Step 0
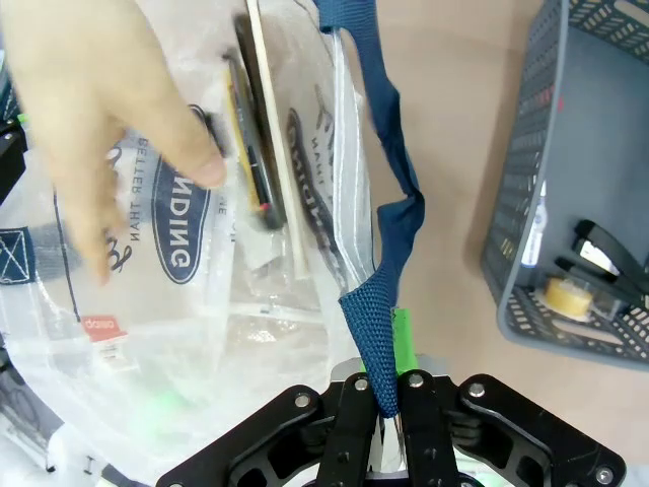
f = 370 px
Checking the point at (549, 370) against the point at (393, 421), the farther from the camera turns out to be the point at (549, 370).
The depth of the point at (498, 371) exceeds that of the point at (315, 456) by 24.4 centimeters.
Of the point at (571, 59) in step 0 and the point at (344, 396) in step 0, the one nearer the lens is the point at (344, 396) in step 0.
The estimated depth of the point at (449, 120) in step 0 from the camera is 32.4 centimeters.
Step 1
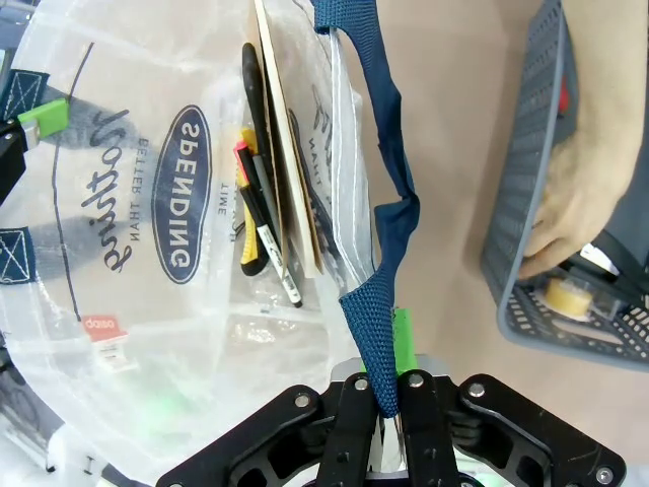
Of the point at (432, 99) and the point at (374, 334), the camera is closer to the point at (374, 334).
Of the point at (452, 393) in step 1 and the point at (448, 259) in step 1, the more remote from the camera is the point at (448, 259) in step 1.
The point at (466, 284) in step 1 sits 34.3 centimeters from the camera.
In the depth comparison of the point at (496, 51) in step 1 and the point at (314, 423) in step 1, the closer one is the point at (314, 423) in step 1.
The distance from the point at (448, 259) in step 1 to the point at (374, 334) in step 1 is 26.2 centimeters.
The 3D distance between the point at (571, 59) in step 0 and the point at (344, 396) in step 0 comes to 37.7 centimeters.
